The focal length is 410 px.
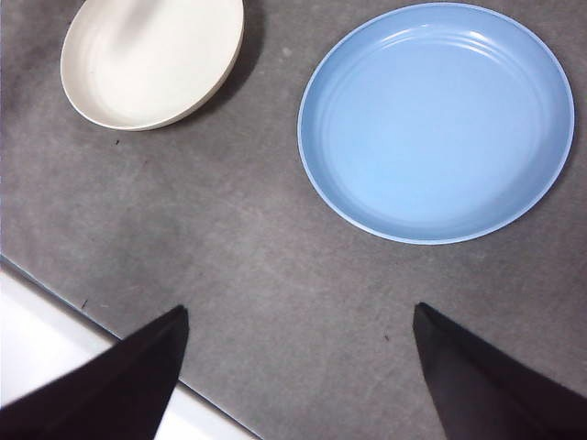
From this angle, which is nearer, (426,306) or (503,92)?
(426,306)

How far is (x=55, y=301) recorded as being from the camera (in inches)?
15.21

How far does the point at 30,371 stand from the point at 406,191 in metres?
0.365

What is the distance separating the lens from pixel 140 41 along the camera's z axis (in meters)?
0.441

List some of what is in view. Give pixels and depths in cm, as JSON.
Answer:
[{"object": "blue plate", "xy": [437, 120], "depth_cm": 33.8}, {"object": "counter", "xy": [258, 248], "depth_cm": 35.0}, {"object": "white plate", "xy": [151, 60], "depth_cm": 43.0}]

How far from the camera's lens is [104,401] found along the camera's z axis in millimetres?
80

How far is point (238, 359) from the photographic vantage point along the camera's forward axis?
33.0 centimetres

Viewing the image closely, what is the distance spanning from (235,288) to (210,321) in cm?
3.4

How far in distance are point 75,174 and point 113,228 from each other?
0.079 m

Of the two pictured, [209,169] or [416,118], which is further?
[209,169]

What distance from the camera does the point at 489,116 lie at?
1.074 ft

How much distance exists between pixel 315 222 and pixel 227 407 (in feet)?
0.529

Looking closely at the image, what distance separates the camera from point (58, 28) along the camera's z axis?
1.588ft

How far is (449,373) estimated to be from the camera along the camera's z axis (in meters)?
0.098

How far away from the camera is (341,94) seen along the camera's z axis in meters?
0.364

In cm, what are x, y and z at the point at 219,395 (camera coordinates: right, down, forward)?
(-6.4, 13.9, 32.7)

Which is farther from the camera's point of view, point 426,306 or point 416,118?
point 416,118

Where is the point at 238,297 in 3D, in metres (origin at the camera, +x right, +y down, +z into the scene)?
(-0.052, 0.066, 0.344)
